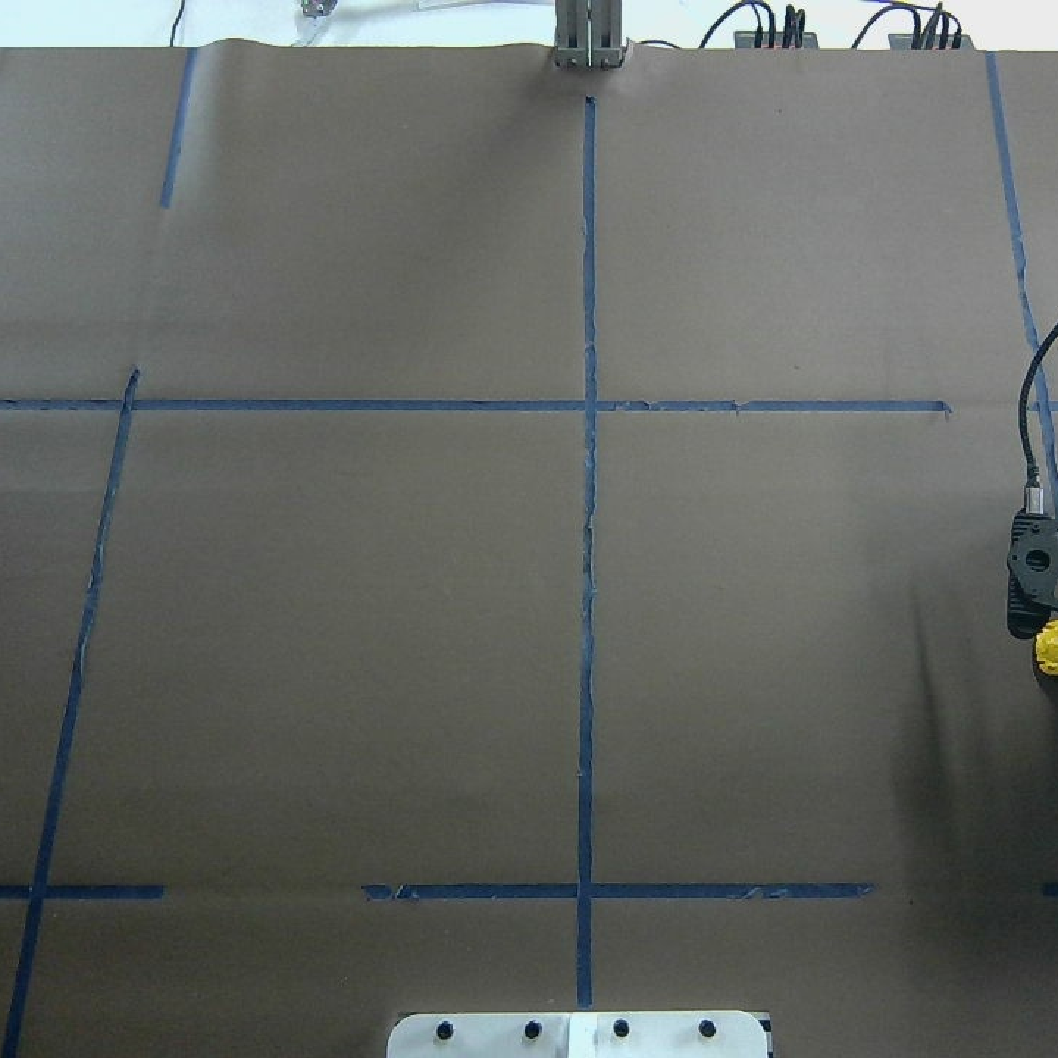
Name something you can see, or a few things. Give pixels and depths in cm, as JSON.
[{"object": "black power strip", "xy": [947, 33], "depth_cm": 112.9}, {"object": "aluminium frame post", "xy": [587, 33], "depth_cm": 99.0}]
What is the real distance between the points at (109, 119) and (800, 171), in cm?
67.4
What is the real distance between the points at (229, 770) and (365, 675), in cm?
12.2
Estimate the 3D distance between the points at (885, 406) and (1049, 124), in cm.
36.7
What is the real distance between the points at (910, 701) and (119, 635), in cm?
63.0
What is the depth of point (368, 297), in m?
0.936
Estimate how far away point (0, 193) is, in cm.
97.6
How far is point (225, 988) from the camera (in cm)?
73.1
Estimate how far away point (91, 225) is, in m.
0.966
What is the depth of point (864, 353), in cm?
92.5
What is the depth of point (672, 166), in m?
0.987
